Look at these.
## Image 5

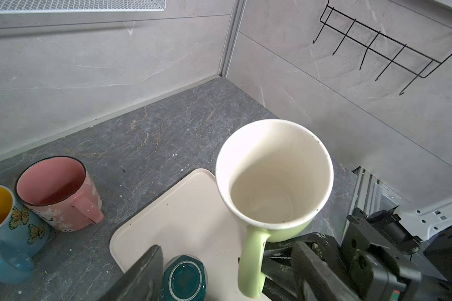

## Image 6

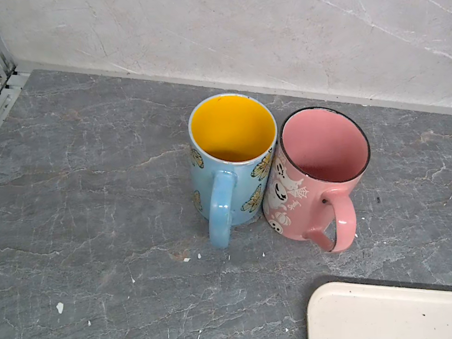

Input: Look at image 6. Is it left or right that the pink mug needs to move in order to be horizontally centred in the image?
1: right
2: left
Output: 2
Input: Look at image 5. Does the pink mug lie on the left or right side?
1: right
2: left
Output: 2
